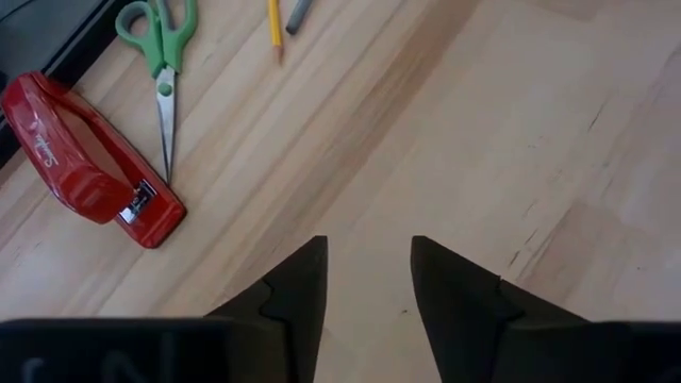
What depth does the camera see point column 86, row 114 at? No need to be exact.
~10 in
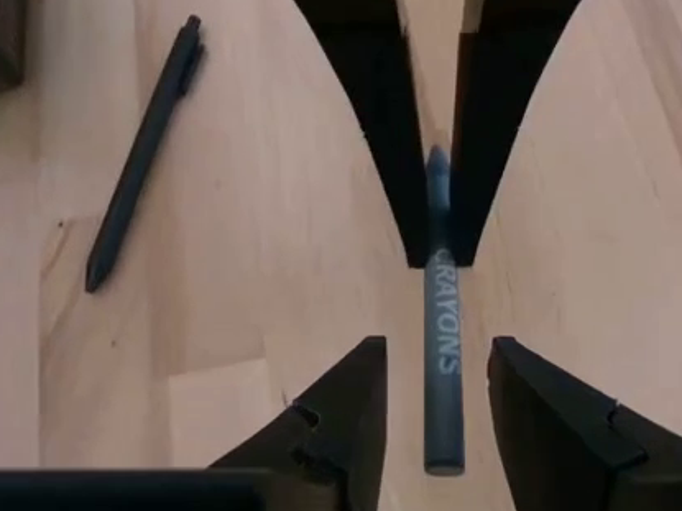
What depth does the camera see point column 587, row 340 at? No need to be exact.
~8 in
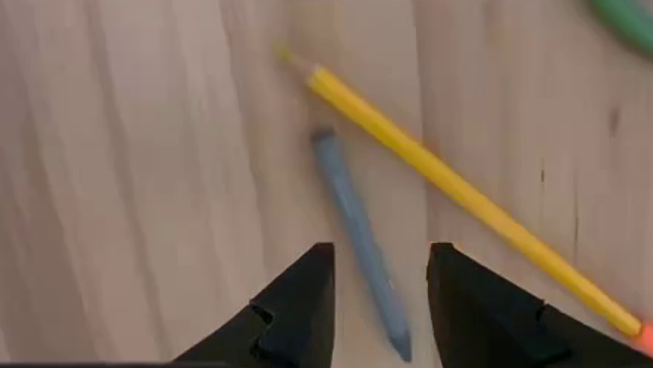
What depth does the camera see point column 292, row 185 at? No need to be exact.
~6 in
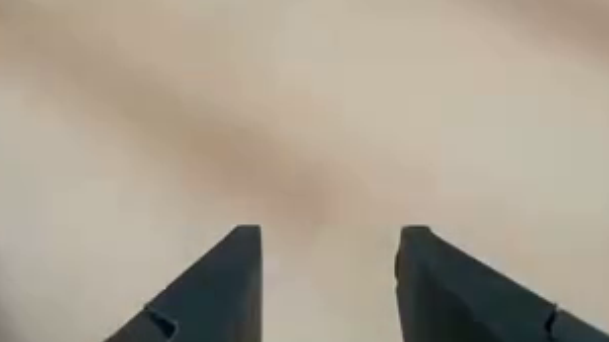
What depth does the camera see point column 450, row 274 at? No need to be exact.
~3 in
